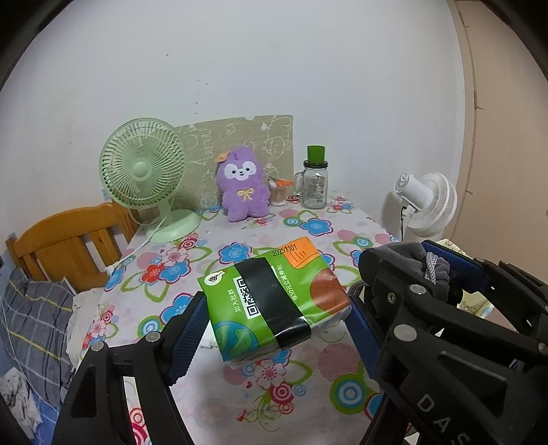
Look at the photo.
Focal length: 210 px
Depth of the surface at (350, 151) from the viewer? 70.6 cm
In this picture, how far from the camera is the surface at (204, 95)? 49.7 cm
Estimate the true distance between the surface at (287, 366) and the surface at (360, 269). 19.7 cm
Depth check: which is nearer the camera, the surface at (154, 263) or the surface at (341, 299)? The surface at (341, 299)
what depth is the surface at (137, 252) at 47.1 cm
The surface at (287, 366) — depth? 23.8 cm
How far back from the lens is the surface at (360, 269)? 11.1 cm
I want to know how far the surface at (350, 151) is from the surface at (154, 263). 73.2 cm
